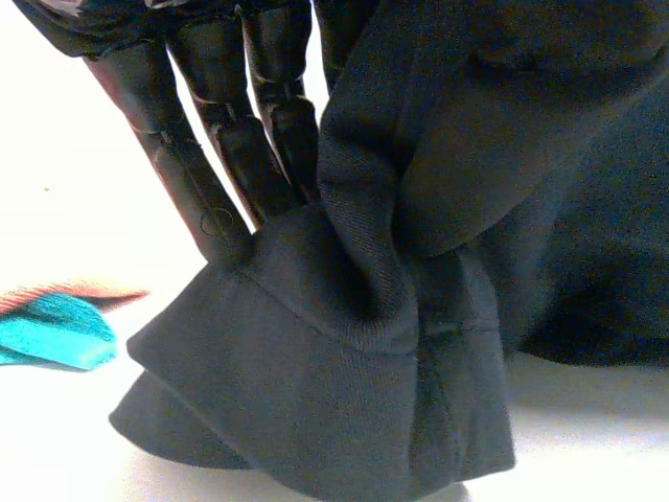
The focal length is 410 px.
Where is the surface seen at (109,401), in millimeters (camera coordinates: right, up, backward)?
(-99, -64, -178)

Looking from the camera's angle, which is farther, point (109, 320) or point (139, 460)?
point (109, 320)

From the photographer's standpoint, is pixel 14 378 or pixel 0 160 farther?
pixel 0 160

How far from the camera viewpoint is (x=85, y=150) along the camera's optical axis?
53.0 cm

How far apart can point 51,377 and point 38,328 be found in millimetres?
36

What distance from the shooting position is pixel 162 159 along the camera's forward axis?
0.394 feet

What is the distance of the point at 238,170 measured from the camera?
5.24 inches

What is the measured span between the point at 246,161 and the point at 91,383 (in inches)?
5.46

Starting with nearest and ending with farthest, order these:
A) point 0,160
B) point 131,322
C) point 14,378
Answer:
point 14,378, point 131,322, point 0,160

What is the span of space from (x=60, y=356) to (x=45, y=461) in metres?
0.08

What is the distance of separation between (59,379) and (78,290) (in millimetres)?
74

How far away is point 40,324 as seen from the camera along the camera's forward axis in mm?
221

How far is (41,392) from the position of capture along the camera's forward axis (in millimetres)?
184

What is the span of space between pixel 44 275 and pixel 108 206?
34.9 centimetres

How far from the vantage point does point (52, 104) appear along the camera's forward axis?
0.51 m

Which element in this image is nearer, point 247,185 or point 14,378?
point 247,185

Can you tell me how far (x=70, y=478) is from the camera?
136mm

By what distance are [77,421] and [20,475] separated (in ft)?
0.09

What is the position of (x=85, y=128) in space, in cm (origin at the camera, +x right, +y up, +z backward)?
(-32.4, 16.4, -52.6)

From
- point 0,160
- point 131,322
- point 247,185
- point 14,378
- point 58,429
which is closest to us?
point 247,185

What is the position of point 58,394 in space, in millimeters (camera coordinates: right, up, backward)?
(-124, -63, -182)

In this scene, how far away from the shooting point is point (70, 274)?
24.9 cm

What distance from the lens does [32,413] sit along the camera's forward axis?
0.17m
